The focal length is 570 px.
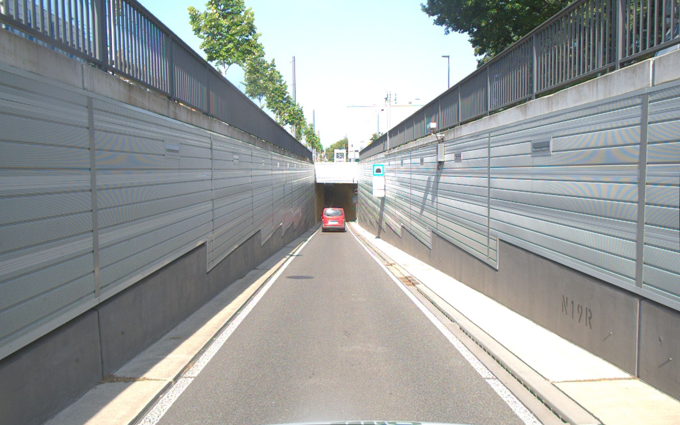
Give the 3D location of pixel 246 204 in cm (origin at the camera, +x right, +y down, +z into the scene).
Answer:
(-238, -10, 1373)

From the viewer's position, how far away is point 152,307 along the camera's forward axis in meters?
6.42

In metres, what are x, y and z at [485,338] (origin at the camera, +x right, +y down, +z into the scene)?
(1.72, 1.52, 7.03)

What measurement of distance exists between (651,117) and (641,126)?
0.19 m

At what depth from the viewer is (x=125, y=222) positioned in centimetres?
566

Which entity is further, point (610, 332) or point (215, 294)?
point (215, 294)

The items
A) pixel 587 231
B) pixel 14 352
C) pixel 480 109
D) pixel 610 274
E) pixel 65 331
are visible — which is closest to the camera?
pixel 14 352

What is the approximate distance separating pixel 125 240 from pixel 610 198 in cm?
486

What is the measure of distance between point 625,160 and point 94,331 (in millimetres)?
5064

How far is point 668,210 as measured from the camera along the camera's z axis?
479cm

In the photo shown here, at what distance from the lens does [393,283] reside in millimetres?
12561

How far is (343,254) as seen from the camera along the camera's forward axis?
20.9m

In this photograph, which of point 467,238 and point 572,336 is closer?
point 572,336

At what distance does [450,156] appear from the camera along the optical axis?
13.7 metres

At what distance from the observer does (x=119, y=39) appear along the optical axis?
6.18m

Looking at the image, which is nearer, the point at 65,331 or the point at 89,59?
the point at 65,331

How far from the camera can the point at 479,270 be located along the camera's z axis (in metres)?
11.0

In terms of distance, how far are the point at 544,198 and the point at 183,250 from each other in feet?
16.0

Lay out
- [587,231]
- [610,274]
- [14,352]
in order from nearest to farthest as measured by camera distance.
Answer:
[14,352] < [610,274] < [587,231]

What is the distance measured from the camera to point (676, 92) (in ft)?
15.3

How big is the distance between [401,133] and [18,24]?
2114 centimetres

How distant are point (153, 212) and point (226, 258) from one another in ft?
15.3

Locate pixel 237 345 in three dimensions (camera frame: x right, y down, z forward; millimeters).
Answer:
(-1262, 1517, 6677)
